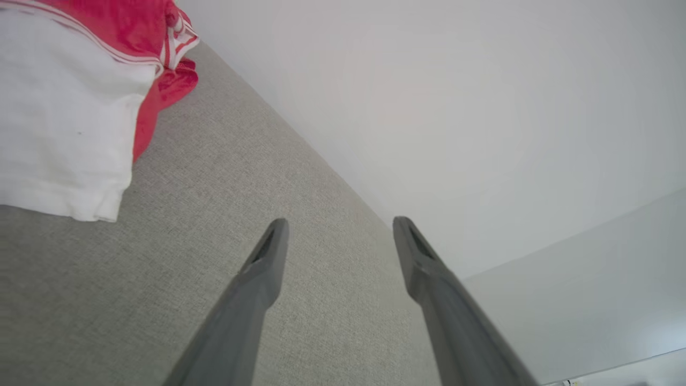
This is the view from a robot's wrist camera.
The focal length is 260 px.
Prompt: How long would a straight line from the surface at 296,314 to the surface at 51,295 be?
Response: 156 millimeters

Prompt: Compute the depth of the surface at 389,275 in camera coordinates.
Response: 370 millimeters

Prompt: How far apart are the surface at 428,149 and the surface at 344,233 in real space, point to point?
Response: 337 millimeters

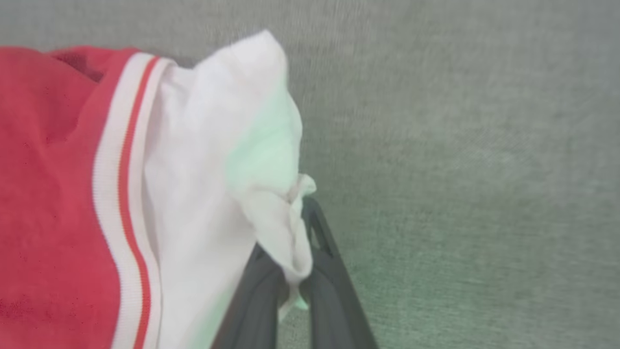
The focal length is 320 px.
Prompt: How long would a straight line from the surface at 304,0 to the surface at 496,333 be?
Response: 164 millimeters

Prompt: Compute the depth of the surface at 491,340 in camera coordinates.
Response: 132 millimeters

Prompt: How far apart are the surface at 459,219 and the surface at 437,335 in real space, point to point?
Response: 47 millimeters

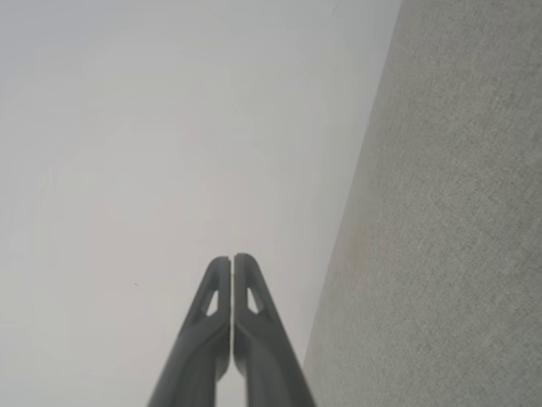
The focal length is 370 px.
Prompt: How long would a straight line from the surface at 446,175 to the surface at 482,110 be?
Response: 44 millimeters

Prompt: Compute the depth of the surface at 485,261 in camera coordinates.
Response: 204 millimeters

Prompt: How far apart are the surface at 37,405 and the surface at 485,261 in real space, point to point?
Response: 1043 millimeters

